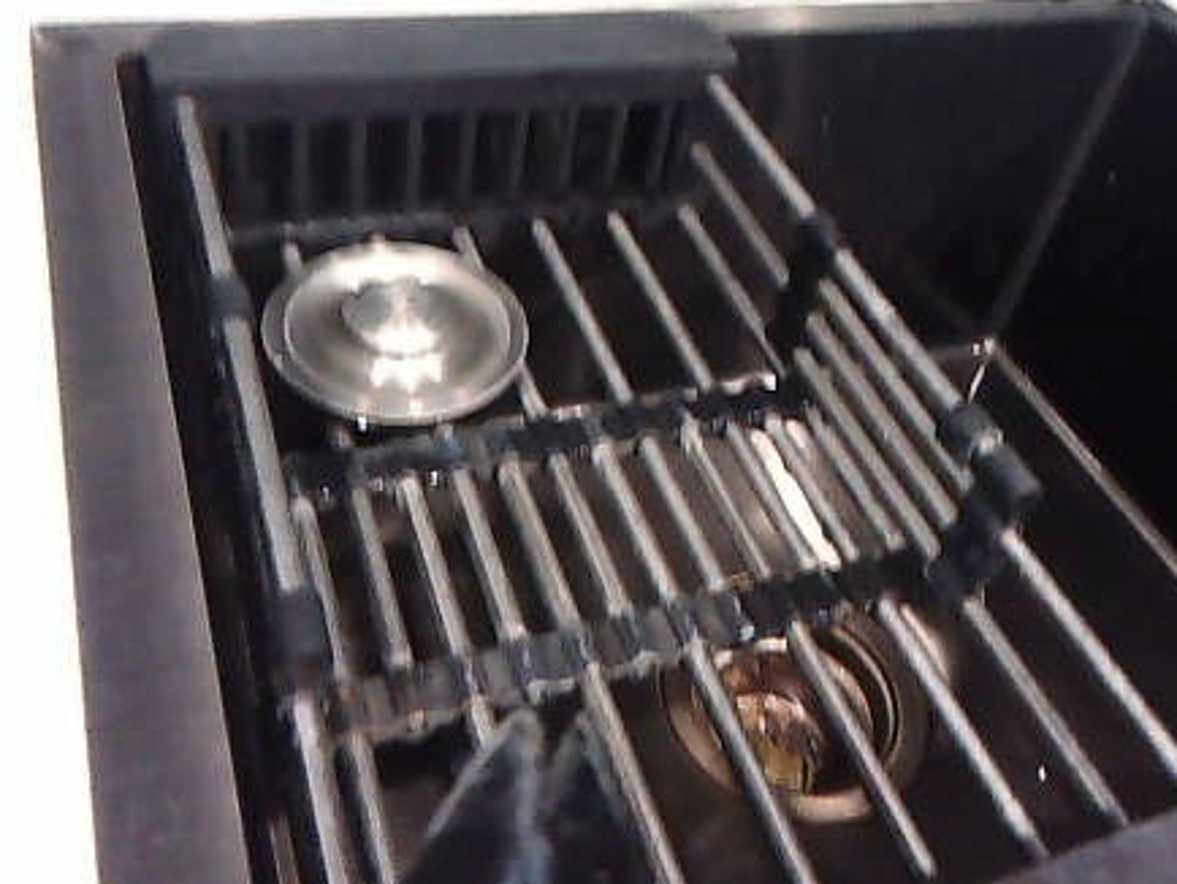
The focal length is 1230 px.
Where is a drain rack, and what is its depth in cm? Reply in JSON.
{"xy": [858, 489], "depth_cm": 40.4}
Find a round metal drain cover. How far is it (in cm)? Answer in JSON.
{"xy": [394, 334], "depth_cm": 40.3}
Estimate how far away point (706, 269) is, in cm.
49.6
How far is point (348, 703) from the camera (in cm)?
31.6
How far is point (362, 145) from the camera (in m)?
0.44
